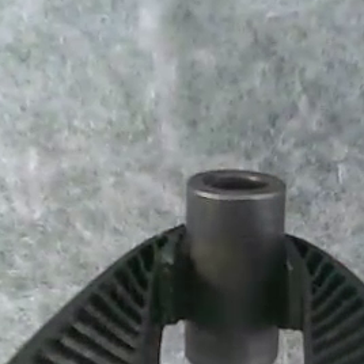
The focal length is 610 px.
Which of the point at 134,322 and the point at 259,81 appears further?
the point at 259,81

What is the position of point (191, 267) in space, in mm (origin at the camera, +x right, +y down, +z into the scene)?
(2, 17, 123)

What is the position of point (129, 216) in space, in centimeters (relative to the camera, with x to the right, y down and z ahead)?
(-1.3, 0.9, 16.3)

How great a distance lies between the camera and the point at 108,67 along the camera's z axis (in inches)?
6.33

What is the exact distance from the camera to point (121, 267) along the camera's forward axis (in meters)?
0.119

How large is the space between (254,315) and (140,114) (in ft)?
0.211

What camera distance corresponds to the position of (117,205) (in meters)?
0.163

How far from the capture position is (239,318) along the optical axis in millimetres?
121

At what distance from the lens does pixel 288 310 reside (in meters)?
0.120

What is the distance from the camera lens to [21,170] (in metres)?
0.166

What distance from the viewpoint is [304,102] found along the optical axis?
0.508 ft

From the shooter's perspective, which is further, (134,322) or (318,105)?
(318,105)

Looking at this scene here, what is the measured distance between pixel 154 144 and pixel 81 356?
2.90 inches

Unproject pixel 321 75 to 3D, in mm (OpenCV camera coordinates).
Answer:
(36, -27, 154)

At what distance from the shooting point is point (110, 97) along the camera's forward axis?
161 mm

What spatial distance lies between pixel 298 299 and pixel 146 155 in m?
0.063

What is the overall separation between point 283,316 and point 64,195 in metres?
0.070

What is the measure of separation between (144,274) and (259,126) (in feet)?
0.184

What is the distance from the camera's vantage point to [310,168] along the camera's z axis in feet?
0.513

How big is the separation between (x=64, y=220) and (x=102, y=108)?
0.031 meters

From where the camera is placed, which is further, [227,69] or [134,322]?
[227,69]
